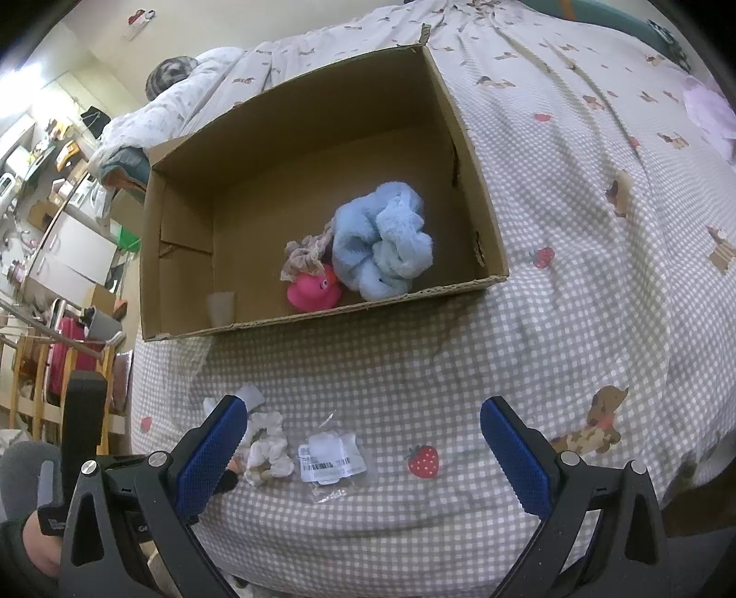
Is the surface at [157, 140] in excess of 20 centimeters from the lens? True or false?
True
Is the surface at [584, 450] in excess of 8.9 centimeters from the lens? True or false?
True
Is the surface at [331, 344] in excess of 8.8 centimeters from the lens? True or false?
True
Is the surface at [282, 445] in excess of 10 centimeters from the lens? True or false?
True
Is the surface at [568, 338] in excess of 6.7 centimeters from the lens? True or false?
True
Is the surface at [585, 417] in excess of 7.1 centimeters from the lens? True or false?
True
